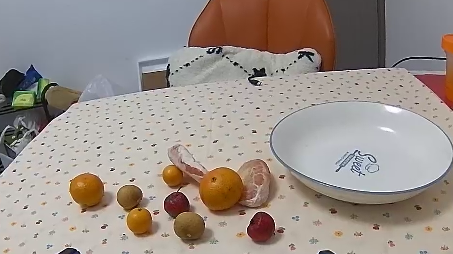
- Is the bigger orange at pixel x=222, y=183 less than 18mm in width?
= no
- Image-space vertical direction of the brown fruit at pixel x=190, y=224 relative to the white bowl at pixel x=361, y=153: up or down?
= down
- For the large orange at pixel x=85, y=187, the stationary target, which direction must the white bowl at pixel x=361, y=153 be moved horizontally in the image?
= left
